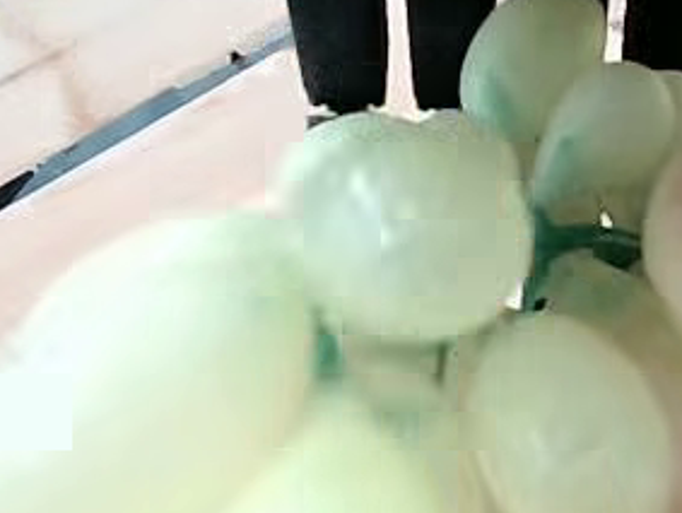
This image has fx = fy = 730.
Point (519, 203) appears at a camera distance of 3.1 inches.
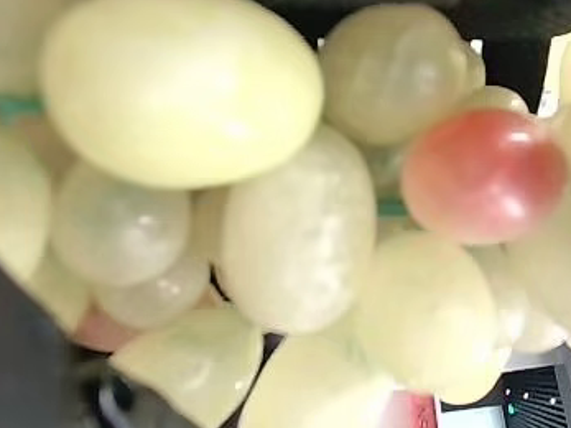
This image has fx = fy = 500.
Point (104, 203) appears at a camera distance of 3.0 inches.
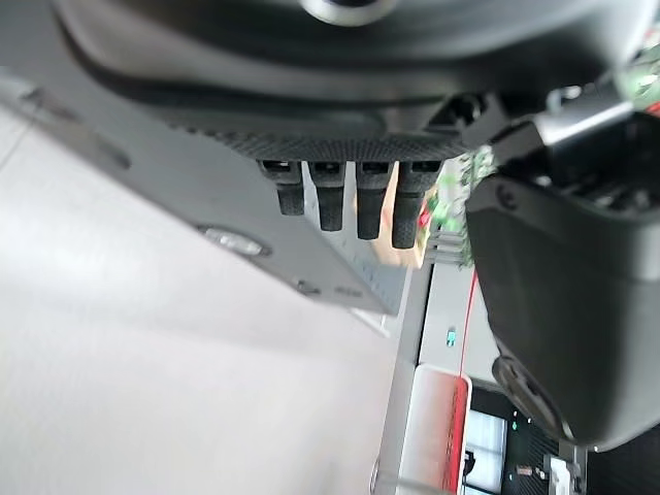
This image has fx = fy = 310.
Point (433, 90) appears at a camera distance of 2.0 inches.
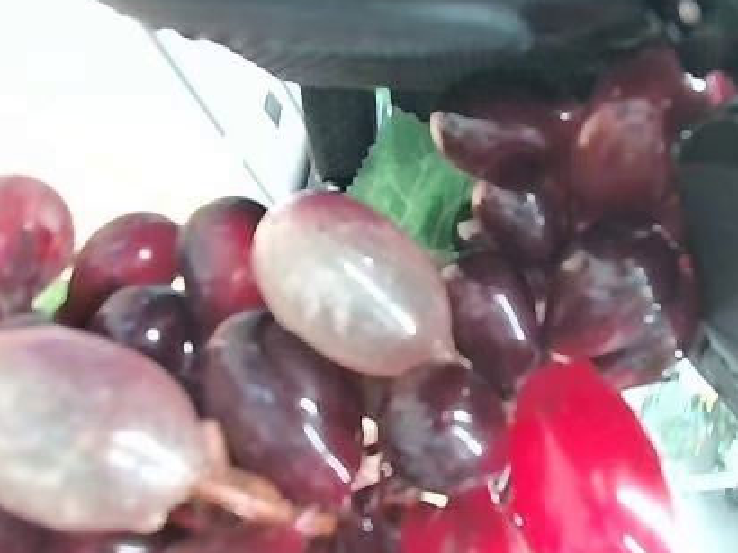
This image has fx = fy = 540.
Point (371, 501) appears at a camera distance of 2.5 inches.
